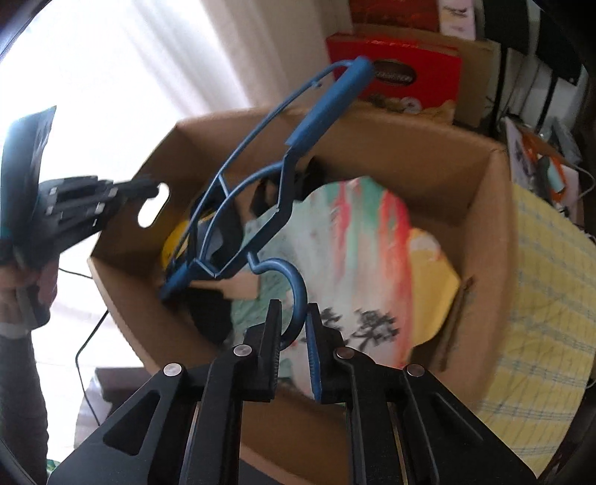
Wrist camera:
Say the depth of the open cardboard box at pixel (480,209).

The distance from the camera to the open cardboard box at pixel (480,209) comes out to 13.2 cm.

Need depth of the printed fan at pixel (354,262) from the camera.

The estimated depth of the printed fan at pixel (354,262) from the camera is 18.2 cm.

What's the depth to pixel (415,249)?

The z-distance from the camera to pixel (415,249) is 16.7 cm.

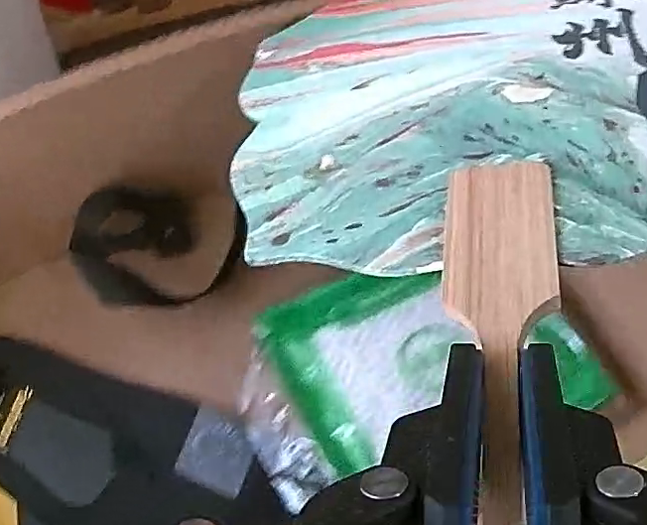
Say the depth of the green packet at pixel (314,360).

The distance from the camera to the green packet at pixel (314,360) comes out to 29.0 cm.

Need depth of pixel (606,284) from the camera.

The estimated depth of pixel (606,284) from the camera is 27.2 cm.

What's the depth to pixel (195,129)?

The z-distance from the camera to pixel (195,129) is 30.6 cm.

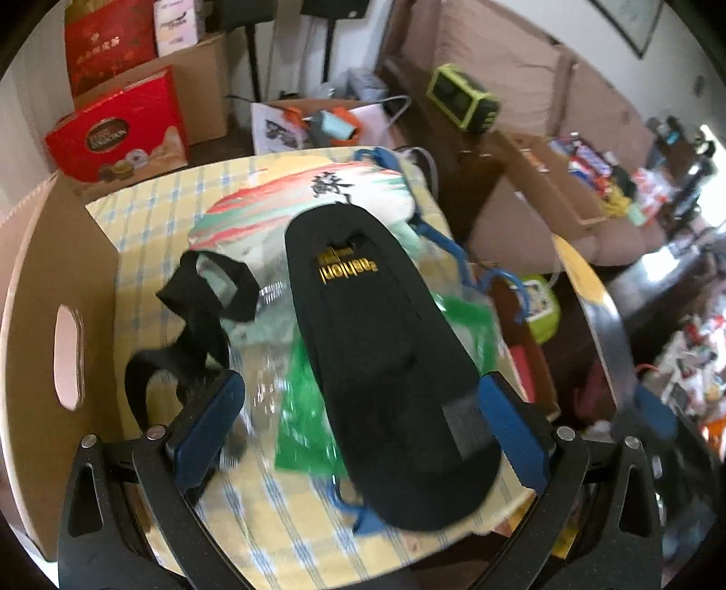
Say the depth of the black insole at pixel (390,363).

The distance from the camera to the black insole at pixel (390,363) comes out to 14.2 cm.

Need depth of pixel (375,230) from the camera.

The estimated depth of pixel (375,230) from the camera is 18.4 cm.

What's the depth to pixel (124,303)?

The z-distance from the camera to pixel (124,303) is 17.6 cm.

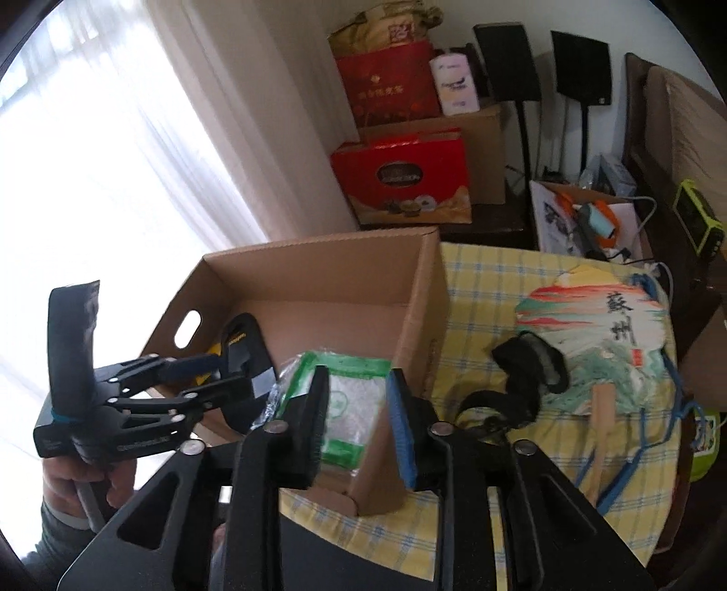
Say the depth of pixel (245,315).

The distance from the camera to pixel (245,315) comes out to 44.3 cm.

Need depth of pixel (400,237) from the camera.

The estimated depth of pixel (400,237) from the camera is 26.3 cm.

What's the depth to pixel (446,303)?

The z-distance from the camera to pixel (446,303) is 29.9 cm.

